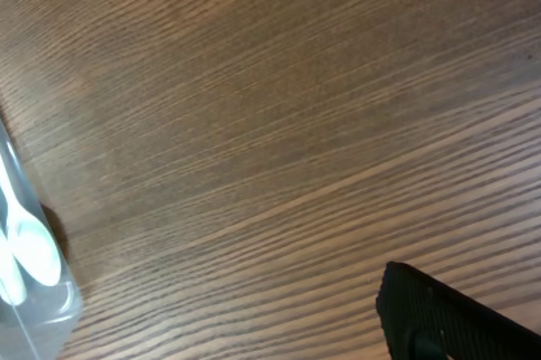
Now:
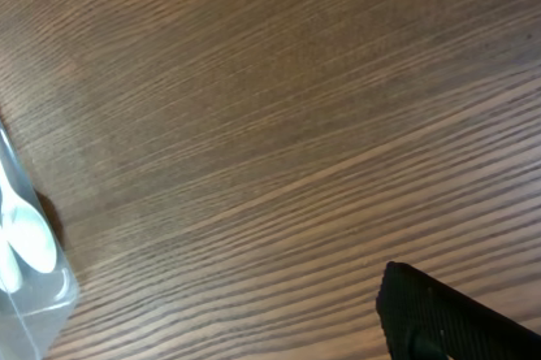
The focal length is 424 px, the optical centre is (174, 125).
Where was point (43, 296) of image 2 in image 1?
[47, 309]
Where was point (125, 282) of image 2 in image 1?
[129, 296]
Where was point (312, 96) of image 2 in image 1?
[316, 114]
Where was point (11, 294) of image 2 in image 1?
[15, 306]
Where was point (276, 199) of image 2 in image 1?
[280, 215]
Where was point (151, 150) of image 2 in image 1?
[156, 164]
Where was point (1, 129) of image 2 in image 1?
[8, 142]
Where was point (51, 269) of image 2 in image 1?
[55, 282]
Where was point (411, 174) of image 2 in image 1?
[414, 192]
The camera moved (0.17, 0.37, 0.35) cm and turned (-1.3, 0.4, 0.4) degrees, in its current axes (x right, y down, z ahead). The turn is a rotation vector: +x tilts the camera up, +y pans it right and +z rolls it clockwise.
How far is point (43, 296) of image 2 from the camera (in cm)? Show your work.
Match in image 1: (47, 309)
Lens distortion: small
With the camera's turn undone = (47, 309) rotated by (1.3, -0.4, -0.4) degrees = (46, 299)
Parallax in x = 46 - 43 = 3 px, too small to triangulate
Estimated depth ~ 31.8 cm
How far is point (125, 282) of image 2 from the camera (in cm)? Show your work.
Match in image 1: (129, 296)
Lens distortion: small
With the camera's turn undone = (129, 296) rotated by (1.3, -0.4, -0.4) degrees = (128, 285)
Parallax in x = 128 - 125 = 3 px, too small to triangulate
Estimated depth ~ 29.7 cm
